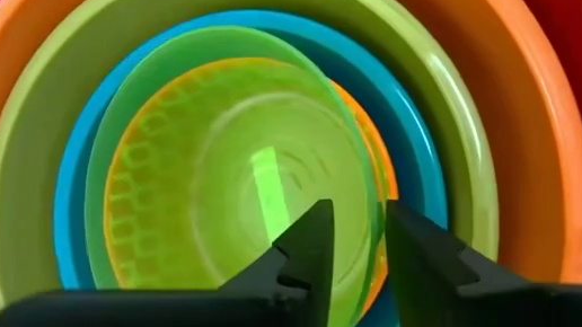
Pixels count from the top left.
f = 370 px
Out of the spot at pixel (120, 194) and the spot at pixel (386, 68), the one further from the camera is the spot at pixel (120, 194).
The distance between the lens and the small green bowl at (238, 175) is 14.3 centimeters.
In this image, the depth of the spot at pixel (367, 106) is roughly 12.1 centimeters.
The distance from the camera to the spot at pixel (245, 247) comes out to 14.2 centimeters.
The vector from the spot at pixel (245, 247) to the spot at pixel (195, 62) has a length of 7.0 centimeters.
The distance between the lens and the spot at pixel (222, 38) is 12.4 centimeters.
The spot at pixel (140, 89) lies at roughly 13.4 centimeters from the camera.
